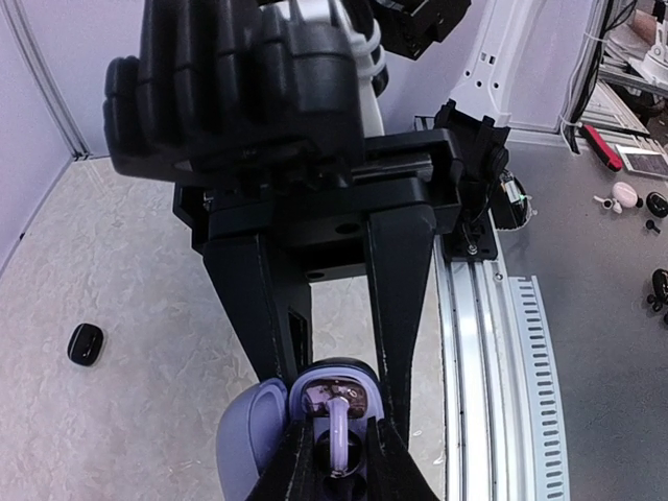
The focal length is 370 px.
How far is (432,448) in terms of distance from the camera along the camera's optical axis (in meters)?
0.304

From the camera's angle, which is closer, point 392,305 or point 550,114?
point 392,305

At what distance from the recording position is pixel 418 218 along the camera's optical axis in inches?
4.03

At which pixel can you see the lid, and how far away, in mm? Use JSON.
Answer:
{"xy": [248, 433], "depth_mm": 83}

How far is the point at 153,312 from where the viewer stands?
0.410m

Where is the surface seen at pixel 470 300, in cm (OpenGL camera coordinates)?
(15.3, -5.5, -39.8)

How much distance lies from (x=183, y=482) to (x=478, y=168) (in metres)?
0.450

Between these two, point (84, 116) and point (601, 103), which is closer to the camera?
point (84, 116)

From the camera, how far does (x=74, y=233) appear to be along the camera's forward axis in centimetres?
50.3

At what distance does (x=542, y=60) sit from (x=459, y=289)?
431 millimetres

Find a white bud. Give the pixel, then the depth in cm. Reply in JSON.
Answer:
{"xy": [617, 207], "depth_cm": 45.4}

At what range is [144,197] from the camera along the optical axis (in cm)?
53.8

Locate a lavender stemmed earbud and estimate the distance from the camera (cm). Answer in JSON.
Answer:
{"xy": [344, 444], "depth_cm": 8.1}

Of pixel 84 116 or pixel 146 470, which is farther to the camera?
pixel 84 116

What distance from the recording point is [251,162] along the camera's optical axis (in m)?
0.058

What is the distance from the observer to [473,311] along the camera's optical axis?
38.9cm

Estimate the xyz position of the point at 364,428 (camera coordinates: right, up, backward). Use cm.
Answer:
(0.8, -4.7, -9.1)

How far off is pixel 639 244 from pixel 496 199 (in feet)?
0.803

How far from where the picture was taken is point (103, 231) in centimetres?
50.0

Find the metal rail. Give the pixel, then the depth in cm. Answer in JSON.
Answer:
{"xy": [491, 344], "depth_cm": 36.2}

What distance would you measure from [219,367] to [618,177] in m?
0.686
